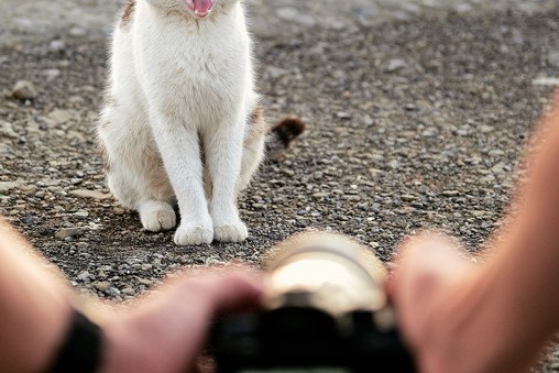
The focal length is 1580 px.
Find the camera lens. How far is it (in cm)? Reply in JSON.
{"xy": [325, 275], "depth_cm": 94.5}
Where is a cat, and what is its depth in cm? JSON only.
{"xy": [185, 79], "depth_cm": 169.9}
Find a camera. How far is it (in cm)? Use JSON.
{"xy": [317, 360], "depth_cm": 86.8}
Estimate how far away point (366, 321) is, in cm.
89.1
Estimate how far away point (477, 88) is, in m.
2.235
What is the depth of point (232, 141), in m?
1.712
